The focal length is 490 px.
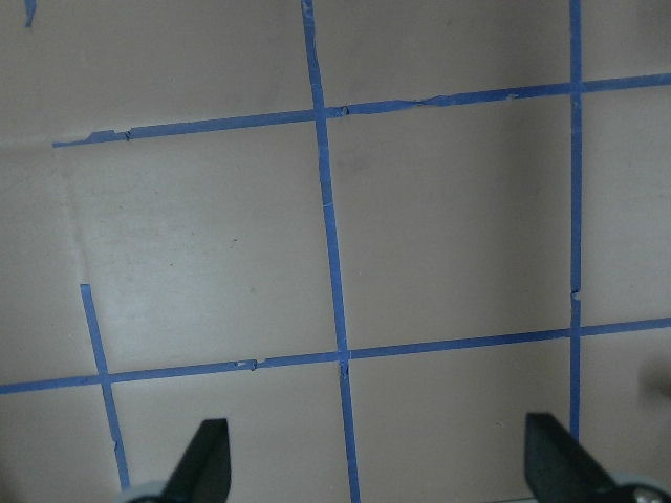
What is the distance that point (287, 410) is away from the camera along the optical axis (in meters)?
0.514

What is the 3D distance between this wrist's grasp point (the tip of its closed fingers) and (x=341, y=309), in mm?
331

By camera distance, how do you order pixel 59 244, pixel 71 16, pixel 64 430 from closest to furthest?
pixel 71 16 < pixel 59 244 < pixel 64 430

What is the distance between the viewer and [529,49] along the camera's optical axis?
44.3cm

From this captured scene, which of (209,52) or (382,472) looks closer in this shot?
(209,52)

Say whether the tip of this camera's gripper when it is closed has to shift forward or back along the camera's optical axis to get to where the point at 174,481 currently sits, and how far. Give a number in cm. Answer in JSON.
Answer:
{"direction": "back", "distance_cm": 4.8}

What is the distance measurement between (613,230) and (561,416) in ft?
0.671

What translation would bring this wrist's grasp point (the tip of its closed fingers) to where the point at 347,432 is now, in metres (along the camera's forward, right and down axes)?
(0.360, -0.001, 0.135)

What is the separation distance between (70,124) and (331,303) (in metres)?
0.298

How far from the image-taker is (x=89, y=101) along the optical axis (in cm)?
44.7

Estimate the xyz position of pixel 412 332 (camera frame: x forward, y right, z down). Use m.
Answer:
(0.498, 0.076, 0.083)

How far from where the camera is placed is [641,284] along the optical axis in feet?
1.609

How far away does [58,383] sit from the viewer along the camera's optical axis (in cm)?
50.4

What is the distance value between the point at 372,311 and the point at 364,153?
6.18 inches

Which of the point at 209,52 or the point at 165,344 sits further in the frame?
the point at 165,344

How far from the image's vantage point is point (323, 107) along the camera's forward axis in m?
0.451

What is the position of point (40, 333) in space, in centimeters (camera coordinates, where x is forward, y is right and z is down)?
(49.2, -30.1, 8.3)

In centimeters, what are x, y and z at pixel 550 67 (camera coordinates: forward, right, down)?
(44.6, 19.6, -16.9)

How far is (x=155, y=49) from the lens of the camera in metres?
0.439

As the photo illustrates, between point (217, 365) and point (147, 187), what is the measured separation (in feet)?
0.628

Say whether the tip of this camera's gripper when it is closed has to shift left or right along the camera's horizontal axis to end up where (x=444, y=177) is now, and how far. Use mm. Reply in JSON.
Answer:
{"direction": "right", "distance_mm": 90}

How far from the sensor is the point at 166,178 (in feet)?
1.517

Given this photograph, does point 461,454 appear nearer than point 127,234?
No

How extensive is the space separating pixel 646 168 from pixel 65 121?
1.804ft

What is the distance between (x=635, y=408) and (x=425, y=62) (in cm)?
42.3

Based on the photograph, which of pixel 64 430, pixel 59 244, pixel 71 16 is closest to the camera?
pixel 71 16

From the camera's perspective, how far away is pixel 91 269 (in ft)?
1.573
